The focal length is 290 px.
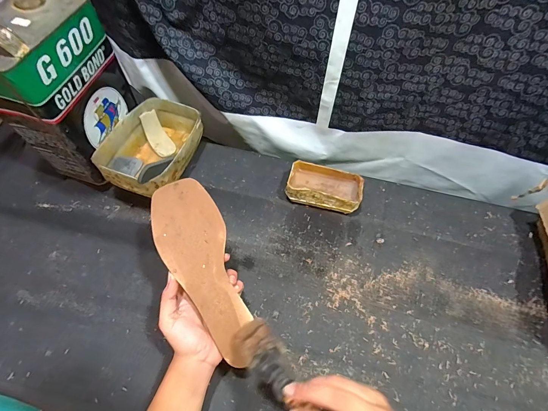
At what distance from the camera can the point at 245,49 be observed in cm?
58.5

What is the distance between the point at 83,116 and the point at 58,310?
281 mm

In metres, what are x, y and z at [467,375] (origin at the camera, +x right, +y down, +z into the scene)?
(0.256, 0.226, 0.389)

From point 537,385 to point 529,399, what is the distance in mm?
22

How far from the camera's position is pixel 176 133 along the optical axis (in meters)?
0.576

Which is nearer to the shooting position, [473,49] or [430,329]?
[430,329]

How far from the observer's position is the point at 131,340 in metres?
0.401

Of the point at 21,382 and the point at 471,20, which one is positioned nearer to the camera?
the point at 21,382

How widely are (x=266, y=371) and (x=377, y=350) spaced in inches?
7.79

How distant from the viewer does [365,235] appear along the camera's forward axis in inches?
19.84

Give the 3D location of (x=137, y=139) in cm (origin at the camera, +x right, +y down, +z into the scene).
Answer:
(-25.6, -12.4, 55.1)

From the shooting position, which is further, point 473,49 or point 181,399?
point 473,49

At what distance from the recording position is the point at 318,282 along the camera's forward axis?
46.5 centimetres

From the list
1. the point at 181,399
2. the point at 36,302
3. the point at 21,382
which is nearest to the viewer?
the point at 181,399

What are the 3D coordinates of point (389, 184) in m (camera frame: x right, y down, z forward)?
(0.216, -0.039, 0.548)

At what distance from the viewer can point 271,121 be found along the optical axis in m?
0.698

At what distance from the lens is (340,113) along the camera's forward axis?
2.110 ft

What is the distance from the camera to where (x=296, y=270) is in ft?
1.574

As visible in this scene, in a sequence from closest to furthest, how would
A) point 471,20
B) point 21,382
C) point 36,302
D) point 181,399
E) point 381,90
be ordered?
point 181,399 → point 21,382 → point 36,302 → point 471,20 → point 381,90

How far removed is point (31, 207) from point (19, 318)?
20.5 cm

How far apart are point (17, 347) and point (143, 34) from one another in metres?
0.616

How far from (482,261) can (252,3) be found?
1.919 ft

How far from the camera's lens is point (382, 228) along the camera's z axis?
0.506 meters
